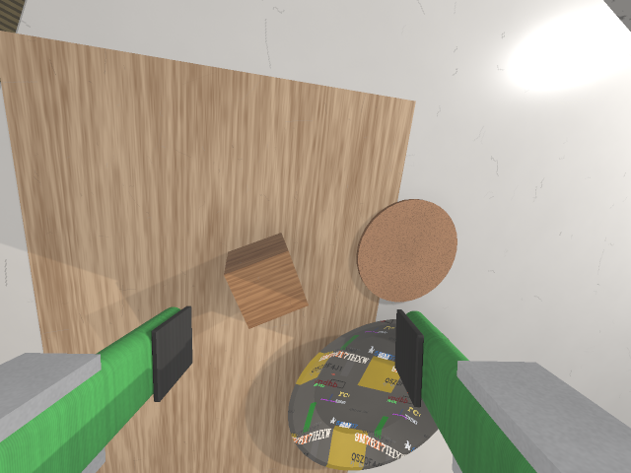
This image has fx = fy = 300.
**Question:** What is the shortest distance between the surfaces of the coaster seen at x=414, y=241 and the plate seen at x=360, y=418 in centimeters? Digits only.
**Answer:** 2

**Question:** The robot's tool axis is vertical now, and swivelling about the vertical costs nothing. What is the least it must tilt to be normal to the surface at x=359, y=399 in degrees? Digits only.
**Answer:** 0

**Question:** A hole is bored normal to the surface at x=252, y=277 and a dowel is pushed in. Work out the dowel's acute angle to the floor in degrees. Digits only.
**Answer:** 90

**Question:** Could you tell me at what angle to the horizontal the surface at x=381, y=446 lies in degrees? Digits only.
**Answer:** 36

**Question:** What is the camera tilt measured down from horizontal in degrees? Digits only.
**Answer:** 69

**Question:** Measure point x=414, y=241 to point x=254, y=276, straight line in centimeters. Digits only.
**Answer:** 14

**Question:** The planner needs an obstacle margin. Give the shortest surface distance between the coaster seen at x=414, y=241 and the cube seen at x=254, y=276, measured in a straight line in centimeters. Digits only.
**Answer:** 5

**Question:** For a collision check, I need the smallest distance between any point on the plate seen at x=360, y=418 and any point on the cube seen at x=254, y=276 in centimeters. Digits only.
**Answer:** 5

